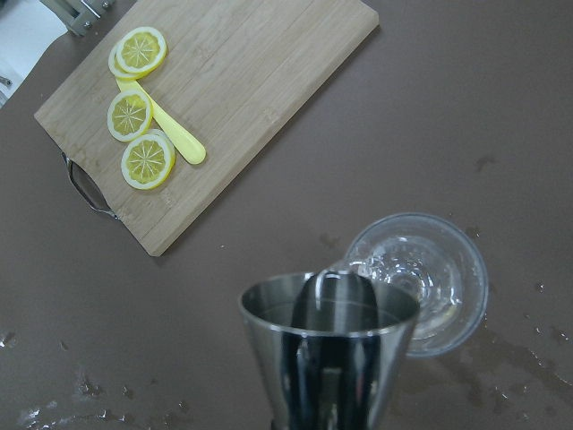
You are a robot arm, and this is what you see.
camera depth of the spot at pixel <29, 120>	20 inches
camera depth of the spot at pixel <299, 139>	16 inches
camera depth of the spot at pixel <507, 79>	15 inches
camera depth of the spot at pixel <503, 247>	14 inches
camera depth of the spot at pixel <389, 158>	15 inches
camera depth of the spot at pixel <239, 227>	16 inches
